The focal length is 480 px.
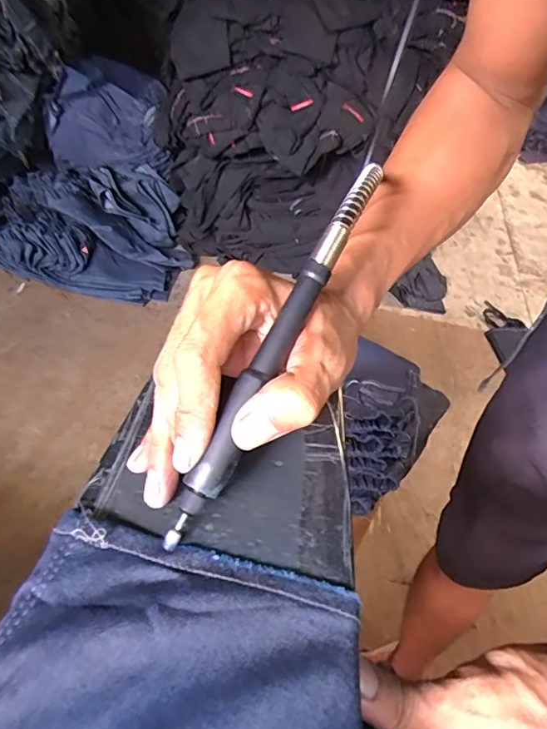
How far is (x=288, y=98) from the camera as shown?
4.931 feet

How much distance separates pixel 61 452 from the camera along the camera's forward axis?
1.359m

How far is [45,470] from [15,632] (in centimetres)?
125.0

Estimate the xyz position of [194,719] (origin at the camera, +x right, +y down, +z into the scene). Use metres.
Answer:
(-0.028, 0.124, 0.169)

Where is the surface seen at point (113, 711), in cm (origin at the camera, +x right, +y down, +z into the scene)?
(-5.7, 12.3, 17.2)

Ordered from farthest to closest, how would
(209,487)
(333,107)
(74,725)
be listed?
(333,107)
(209,487)
(74,725)

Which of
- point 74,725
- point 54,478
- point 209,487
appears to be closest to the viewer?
point 74,725

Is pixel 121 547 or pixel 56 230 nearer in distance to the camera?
pixel 121 547

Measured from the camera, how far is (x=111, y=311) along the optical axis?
182.9 centimetres

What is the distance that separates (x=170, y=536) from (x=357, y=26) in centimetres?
177.1

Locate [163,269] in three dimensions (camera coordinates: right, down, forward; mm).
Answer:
(-437, -377, 1911)

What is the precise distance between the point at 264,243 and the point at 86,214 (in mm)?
733

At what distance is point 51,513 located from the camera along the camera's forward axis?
48.49 inches

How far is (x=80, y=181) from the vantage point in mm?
2010

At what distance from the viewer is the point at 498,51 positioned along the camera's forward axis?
0.314 meters

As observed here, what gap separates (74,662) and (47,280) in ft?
6.176

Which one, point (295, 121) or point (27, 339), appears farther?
point (27, 339)

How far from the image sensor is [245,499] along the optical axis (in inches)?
9.31

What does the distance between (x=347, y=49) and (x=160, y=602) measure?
1.668 meters

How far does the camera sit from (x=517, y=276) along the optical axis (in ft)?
7.497

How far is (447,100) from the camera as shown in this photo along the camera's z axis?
13.92 inches

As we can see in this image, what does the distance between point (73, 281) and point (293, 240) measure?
90.6cm

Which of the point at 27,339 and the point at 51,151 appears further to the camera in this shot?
the point at 51,151
